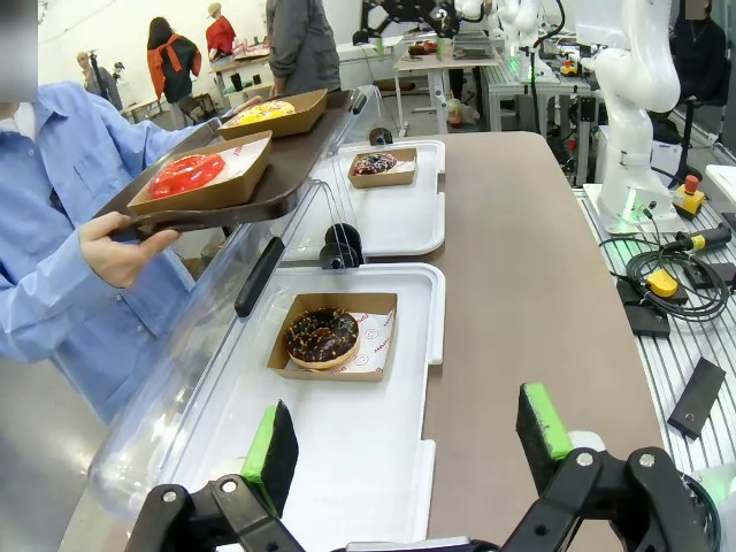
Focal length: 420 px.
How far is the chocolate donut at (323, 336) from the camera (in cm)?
51.6
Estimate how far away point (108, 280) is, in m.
0.37
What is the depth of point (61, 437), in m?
1.53
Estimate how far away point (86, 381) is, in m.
0.51
